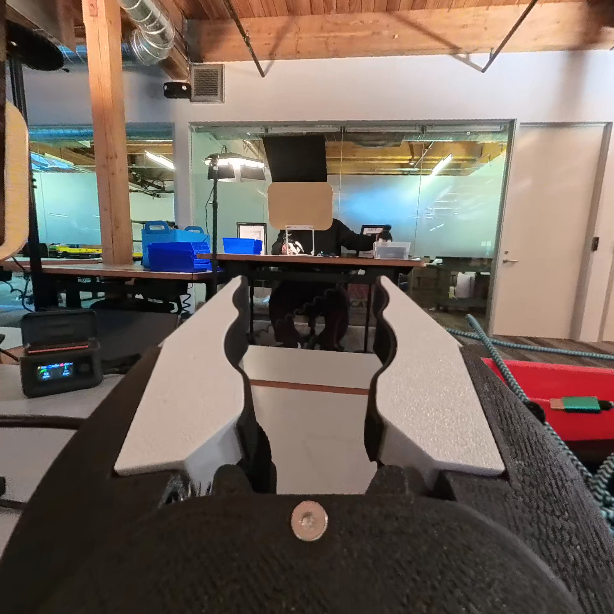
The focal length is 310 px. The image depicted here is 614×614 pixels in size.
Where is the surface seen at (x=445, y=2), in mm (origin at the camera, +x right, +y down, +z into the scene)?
(1390, -3060, 3076)

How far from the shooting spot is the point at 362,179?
368.8 centimetres

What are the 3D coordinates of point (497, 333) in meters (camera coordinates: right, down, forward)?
(2.301, 0.311, 3.708)

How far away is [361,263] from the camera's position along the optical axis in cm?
158.9

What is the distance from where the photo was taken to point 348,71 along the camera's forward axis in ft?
11.26

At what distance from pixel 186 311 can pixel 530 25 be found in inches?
173.69

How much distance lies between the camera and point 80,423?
300 mm

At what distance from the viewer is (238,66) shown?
3572 mm

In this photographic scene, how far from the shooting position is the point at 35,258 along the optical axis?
1779 mm

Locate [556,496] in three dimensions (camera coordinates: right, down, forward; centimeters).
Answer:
(4.6, 3.5, 5.6)

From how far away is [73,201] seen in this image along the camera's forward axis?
13.849 feet

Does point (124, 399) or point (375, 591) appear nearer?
point (375, 591)

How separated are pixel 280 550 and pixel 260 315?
4.04 m

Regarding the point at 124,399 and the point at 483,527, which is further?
the point at 124,399

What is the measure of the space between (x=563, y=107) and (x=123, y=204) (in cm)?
449.7

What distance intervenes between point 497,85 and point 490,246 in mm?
1696

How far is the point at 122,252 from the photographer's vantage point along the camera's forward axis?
2755mm

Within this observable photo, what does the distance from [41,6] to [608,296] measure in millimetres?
5748

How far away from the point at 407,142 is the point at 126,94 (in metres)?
3.42

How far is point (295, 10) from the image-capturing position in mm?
3257
